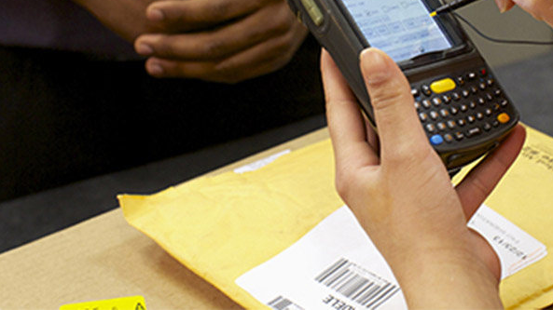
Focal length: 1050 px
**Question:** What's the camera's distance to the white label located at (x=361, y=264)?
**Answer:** 53.3 cm.

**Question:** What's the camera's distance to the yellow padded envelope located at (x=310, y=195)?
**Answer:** 58.9 cm.

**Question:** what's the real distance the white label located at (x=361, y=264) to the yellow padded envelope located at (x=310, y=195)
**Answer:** 6.8 cm.

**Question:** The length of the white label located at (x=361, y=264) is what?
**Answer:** 15.5 cm.

